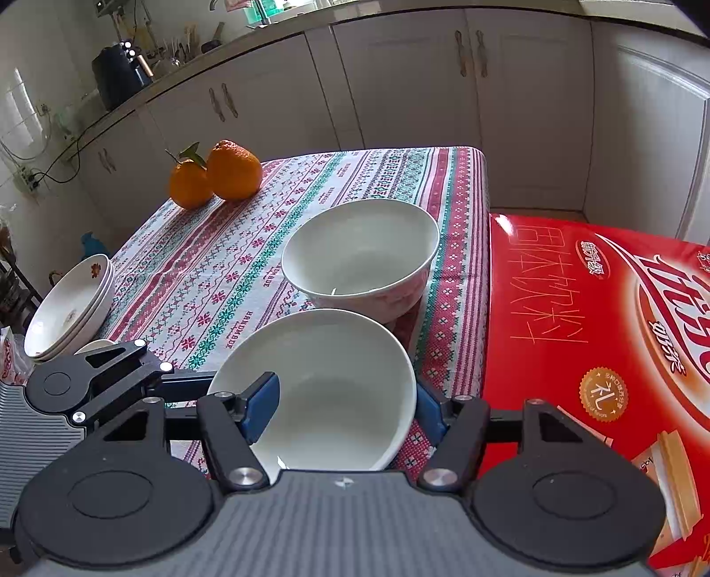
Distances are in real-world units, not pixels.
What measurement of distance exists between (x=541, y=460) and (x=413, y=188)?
352 mm

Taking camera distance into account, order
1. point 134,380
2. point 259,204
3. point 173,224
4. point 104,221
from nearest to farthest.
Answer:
1. point 134,380
2. point 259,204
3. point 173,224
4. point 104,221

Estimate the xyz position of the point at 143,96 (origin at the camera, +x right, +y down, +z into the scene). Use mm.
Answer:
(-810, -839, 953)

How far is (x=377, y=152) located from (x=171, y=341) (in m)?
0.377

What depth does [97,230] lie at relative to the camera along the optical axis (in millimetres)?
1543

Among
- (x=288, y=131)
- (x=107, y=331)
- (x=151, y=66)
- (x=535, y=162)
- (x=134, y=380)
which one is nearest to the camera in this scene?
(x=134, y=380)

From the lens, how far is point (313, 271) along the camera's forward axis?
0.836 ft

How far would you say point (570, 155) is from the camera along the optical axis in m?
0.782

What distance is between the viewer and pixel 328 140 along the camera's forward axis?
1.016 meters

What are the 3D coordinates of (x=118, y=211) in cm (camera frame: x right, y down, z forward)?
(-130.2, -54.2, 153.1)

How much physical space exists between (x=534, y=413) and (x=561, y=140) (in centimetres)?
106.4

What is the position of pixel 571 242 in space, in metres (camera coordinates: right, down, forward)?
(0.217, -0.059, 0.257)

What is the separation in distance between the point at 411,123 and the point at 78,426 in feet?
3.460

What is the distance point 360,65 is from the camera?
31.01 inches

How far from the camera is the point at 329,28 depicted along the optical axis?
0.708 metres

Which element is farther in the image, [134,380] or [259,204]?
[259,204]

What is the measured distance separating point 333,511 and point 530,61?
104.9 centimetres

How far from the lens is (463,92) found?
770 millimetres

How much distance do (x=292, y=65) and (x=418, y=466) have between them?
108.3 centimetres

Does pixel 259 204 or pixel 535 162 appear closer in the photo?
pixel 259 204

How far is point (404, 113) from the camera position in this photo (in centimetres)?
87.7

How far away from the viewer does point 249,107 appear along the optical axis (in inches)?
38.04

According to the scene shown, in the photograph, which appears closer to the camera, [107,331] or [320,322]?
[320,322]
